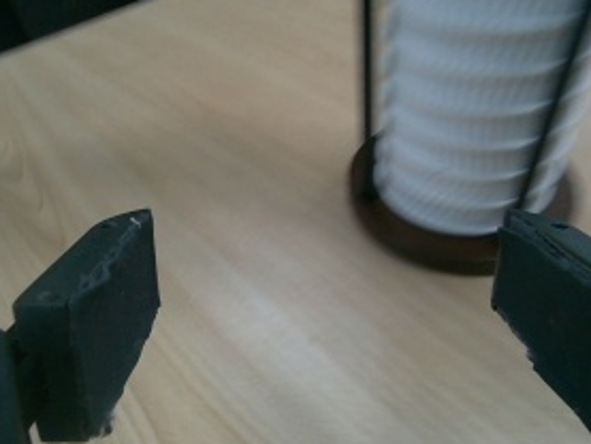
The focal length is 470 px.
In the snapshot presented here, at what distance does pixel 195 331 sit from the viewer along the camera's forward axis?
0.644ft

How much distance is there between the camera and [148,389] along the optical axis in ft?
0.591

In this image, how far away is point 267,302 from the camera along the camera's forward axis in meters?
0.203

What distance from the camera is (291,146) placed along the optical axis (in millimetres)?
282

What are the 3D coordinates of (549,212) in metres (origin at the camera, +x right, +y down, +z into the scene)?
(0.112, -0.004, 0.207)

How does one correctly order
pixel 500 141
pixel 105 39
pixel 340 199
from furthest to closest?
1. pixel 105 39
2. pixel 340 199
3. pixel 500 141

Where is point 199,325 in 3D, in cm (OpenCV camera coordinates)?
(-4.1, 4.4, 19.8)

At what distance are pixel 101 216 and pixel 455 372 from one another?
0.637 ft

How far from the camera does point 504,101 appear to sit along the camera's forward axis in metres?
0.155

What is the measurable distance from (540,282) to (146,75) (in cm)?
35.5

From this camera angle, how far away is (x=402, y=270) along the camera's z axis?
8.17 inches

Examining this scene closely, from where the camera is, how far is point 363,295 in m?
0.201

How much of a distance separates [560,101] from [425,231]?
7.5 cm

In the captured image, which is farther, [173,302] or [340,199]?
[340,199]

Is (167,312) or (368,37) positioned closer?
(368,37)

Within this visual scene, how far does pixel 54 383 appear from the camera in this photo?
64 mm

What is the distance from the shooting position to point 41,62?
0.413m

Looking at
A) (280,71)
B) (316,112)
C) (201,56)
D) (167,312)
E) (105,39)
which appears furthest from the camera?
(105,39)

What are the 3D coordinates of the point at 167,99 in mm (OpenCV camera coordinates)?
(-95, -91, 339)

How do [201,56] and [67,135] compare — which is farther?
[201,56]

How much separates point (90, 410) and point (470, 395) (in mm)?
140

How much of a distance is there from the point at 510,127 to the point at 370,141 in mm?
59

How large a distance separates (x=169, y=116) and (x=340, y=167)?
0.135m
